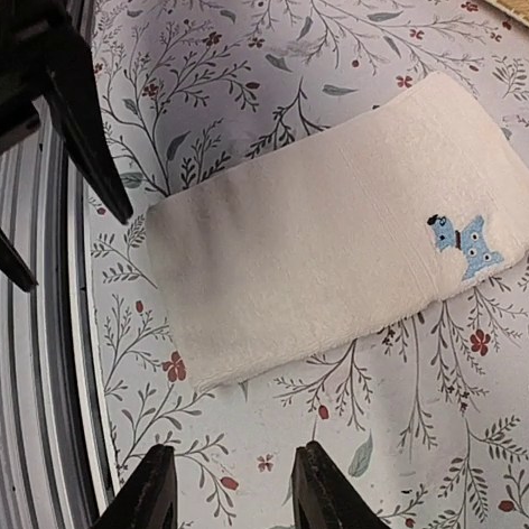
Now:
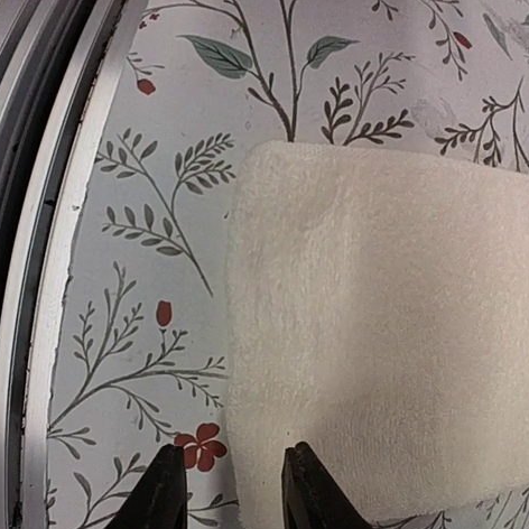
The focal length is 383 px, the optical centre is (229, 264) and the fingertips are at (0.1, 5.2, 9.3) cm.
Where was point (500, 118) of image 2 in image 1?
[288, 115]
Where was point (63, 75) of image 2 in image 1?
[67, 222]
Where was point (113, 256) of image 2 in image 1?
[111, 291]
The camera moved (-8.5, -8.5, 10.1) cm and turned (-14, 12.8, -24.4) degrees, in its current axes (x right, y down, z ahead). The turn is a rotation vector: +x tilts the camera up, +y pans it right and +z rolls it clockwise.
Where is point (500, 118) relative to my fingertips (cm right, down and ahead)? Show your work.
In image 1: (288, 115)
Lens distortion: too large to triangulate
Depth: about 14.0 cm
Right of the camera: about 12.8 cm
Down from the camera: about -6.9 cm
Offset = (right, down, depth) - fingertips = (12.8, -6.9, 14.0) - (0.1, 5.2, 9.3) = (12.7, -12.1, 4.7) cm
Would closing now pinch that exact spot? no
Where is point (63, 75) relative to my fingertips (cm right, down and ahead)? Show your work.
In image 1: (67, 222)
Lens distortion: significant, but it mostly cancels in the depth
Without the rotation = (67, 222) rotated by (14, -12.8, 24.4) degrees = (-1, 12)
Disparity in x = -1 - 63 = -64 px
Pixels from centre = -1 - 229 = -230 px
Depth = (focal length * move right - pixels from centre * move ahead) / disparity = (383 * (-8.5) - (-230) * 10.1) / (-64) = (-3255.5 - (-2323)) / (-64) = -932.5 / (-64) = 14.6 cm
Right of the camera: about -7.4 cm
Down from the camera: about -8.4 cm
Offset = (right, down, depth) - fingertips = (-7.4, -8.4, 14.6) - (0.1, 5.2, 9.3) = (-7.5, -13.6, 5.3) cm
Would closing now pinch that exact spot? no
